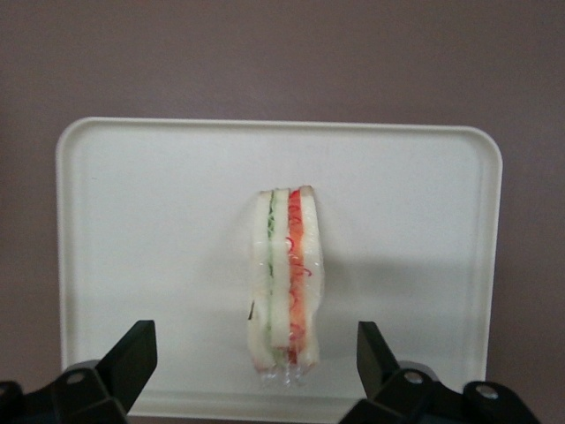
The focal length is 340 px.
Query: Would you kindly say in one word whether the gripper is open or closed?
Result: Open
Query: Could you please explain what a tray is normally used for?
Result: It is normally used for holding or carrying food and other items.
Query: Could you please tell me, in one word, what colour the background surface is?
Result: Brown
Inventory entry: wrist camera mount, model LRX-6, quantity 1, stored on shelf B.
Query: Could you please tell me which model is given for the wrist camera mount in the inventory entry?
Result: Model LRX-6
Query: How far should the jaws open to grab the sandwich near (286,276)? No need to be exact.
Result: 0.05 metres
Query: Let me check the distance from the sandwich near (286,276) to the tray near (142,222). No need to be exact.
Result: 0.15 metres
